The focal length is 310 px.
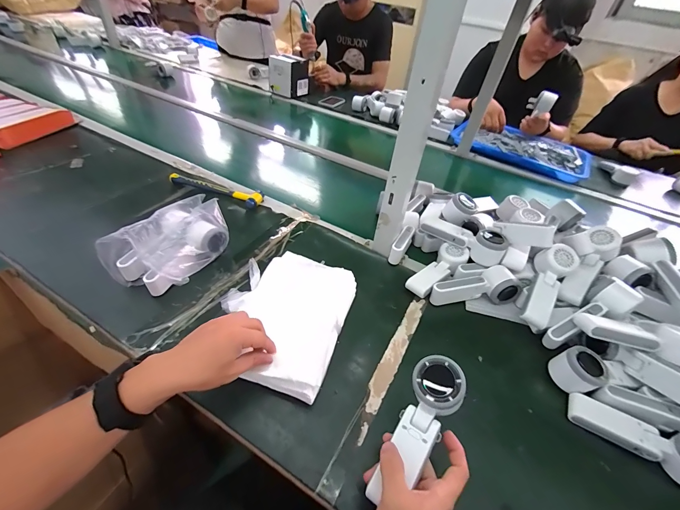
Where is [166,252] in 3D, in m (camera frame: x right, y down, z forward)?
(-0.288, -0.004, 0.514)

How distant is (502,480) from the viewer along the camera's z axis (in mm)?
379

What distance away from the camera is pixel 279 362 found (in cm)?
41.7

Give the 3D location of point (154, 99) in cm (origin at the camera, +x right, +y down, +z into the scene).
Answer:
(-78.4, -65.9, 130.6)

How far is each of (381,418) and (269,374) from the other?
0.162 meters

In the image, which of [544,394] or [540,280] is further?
[540,280]

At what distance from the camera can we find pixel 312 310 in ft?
1.618

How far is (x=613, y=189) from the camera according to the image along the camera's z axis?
106.6 cm

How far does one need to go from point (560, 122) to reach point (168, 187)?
1.570 m

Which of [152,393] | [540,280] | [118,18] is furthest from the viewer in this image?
[118,18]

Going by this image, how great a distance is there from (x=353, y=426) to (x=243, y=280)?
1.006 feet

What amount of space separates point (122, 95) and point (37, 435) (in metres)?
1.421

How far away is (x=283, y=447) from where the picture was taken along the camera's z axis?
386 millimetres

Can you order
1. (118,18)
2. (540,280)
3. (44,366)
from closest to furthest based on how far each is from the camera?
1. (540,280)
2. (44,366)
3. (118,18)

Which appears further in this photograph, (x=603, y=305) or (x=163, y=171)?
(x=163, y=171)

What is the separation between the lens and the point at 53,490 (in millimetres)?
294

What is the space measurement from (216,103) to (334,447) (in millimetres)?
1829

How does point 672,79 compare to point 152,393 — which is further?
point 672,79

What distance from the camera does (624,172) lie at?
3.501 ft

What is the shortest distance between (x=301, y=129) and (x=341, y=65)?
1.622 feet

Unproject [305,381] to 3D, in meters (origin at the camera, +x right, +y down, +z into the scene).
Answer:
(-0.045, 0.166, 0.405)

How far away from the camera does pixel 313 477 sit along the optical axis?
362mm

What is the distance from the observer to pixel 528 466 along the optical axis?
0.395 meters
